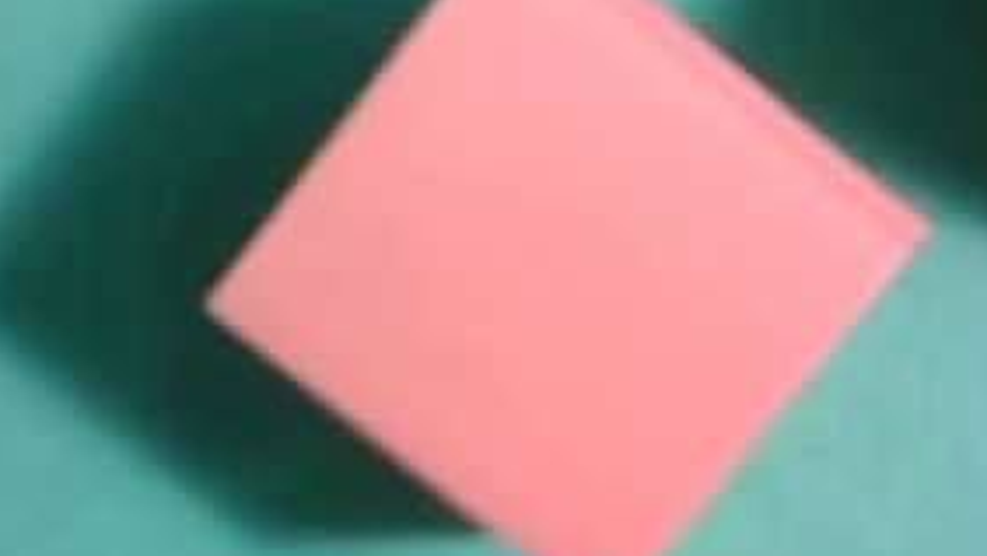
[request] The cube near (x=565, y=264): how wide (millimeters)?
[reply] 31 mm.
